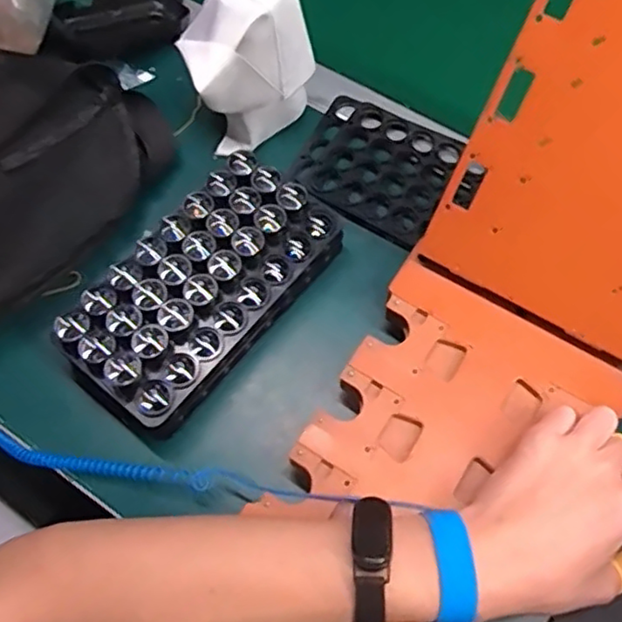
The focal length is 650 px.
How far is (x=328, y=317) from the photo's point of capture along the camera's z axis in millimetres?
471

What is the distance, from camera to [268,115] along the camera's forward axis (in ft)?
1.667

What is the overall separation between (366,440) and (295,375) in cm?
7.8

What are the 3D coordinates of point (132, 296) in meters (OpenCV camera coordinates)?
(-0.117, -0.010, 0.425)

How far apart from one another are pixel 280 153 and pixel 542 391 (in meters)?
0.276

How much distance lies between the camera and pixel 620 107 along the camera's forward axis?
36.0 cm

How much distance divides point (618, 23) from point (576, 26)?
2.1 centimetres

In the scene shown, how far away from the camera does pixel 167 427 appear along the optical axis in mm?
415

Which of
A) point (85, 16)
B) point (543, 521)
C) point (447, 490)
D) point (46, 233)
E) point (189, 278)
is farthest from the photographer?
point (85, 16)

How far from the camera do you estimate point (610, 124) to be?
1.200 ft

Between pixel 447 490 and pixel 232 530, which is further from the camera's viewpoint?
pixel 447 490

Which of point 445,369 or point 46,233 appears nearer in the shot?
point 445,369

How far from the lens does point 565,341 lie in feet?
1.395

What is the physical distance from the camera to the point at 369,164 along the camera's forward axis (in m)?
0.518

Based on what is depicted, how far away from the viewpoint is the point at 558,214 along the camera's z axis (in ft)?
1.296

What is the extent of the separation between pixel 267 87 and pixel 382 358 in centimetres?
22.1

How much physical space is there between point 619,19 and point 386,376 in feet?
0.798

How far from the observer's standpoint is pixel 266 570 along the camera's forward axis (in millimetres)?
330

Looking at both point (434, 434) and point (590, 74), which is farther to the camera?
point (434, 434)

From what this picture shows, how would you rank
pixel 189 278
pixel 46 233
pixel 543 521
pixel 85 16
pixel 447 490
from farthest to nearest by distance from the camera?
pixel 85 16 > pixel 46 233 > pixel 189 278 > pixel 447 490 > pixel 543 521

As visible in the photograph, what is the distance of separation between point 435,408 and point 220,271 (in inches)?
6.59

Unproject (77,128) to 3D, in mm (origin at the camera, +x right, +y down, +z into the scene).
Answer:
(-179, -140, 498)

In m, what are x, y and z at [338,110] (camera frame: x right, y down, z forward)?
(0.024, -0.170, 0.546)
